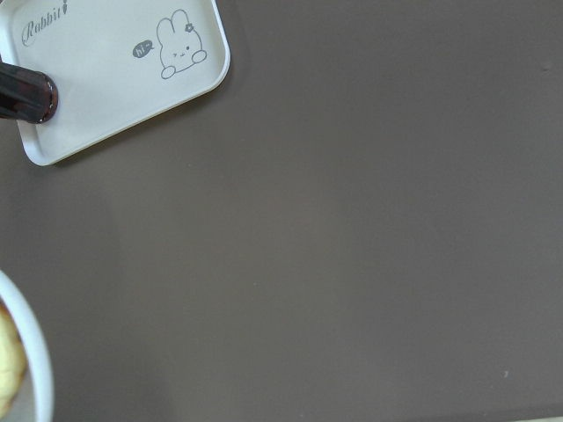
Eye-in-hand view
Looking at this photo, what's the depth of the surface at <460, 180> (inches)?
Close to 13.4 in.

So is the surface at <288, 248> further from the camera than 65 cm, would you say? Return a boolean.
False

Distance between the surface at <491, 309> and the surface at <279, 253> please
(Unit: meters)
0.193 m or so.

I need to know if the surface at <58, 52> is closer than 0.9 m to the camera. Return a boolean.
True

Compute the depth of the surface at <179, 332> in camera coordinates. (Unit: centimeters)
Its depth is about 45.3 cm.

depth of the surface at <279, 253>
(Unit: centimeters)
Close to 40.5 cm.

